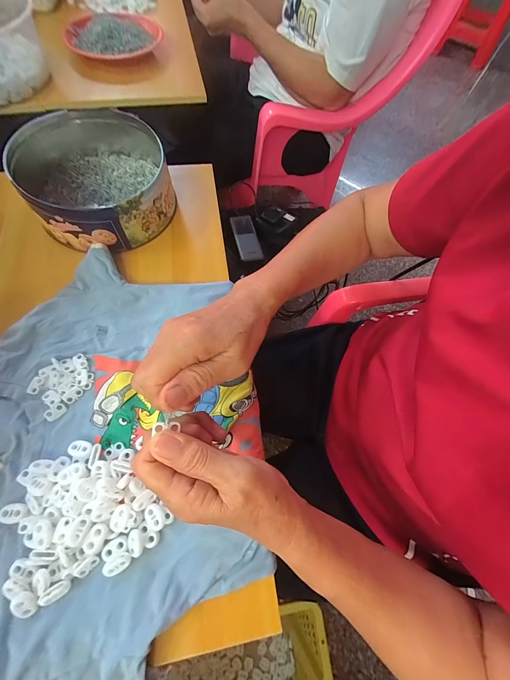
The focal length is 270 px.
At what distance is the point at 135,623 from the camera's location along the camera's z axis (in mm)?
213

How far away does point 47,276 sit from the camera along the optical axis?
355 mm

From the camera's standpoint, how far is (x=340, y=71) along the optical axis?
1.830ft

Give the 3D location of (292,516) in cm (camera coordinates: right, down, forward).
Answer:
(2.7, 12.9, 19.5)

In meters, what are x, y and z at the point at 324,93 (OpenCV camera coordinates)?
(0.160, -0.569, 0.616)

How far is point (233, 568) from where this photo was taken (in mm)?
238

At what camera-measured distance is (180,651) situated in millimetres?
218

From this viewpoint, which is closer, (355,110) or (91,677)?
(91,677)

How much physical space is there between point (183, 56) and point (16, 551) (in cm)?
87.1

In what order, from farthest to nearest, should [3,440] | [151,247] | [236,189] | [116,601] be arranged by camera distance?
[236,189] > [151,247] > [3,440] > [116,601]

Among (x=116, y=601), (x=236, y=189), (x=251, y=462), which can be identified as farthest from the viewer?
(x=236, y=189)

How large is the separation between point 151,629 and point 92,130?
655 millimetres

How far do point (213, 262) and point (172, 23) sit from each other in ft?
2.327

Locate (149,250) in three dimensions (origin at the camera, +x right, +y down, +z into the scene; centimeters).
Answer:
(-14.7, -12.5, 37.3)

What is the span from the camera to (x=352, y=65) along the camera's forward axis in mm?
546

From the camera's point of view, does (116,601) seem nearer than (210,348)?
No

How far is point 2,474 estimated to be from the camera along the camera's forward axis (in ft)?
0.830

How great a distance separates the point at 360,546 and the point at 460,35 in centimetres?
262.1

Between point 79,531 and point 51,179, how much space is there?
1.505ft

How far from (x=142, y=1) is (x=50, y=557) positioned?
3.645 ft

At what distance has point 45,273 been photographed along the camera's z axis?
1.163ft

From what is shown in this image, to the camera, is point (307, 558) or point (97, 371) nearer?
point (307, 558)

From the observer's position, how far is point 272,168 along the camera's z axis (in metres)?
0.738
